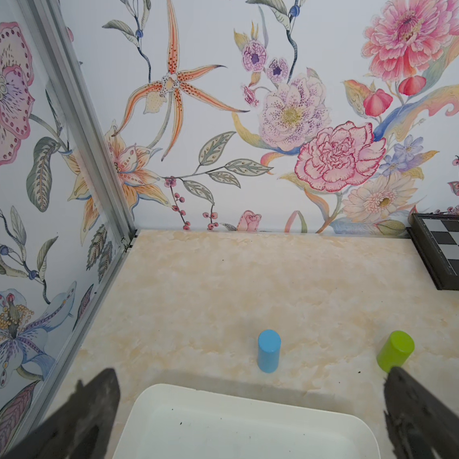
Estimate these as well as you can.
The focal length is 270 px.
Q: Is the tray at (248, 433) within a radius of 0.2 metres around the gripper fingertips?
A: No.
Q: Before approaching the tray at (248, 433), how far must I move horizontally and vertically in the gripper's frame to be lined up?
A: 0.007 metres left; 0.258 metres down.
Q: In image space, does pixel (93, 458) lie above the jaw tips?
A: No.
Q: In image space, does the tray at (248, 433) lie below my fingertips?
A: Yes.
